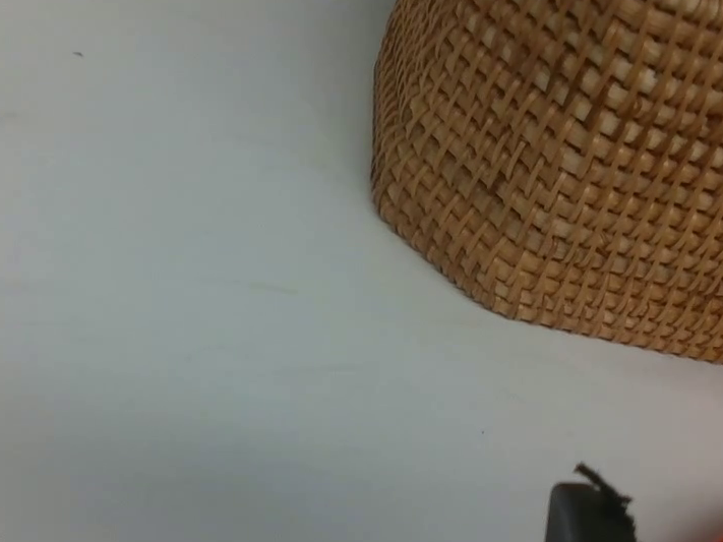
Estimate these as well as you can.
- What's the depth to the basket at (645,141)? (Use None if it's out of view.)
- about 264mm
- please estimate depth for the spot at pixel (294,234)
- about 310mm
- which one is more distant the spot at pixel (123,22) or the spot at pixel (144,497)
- the spot at pixel (123,22)
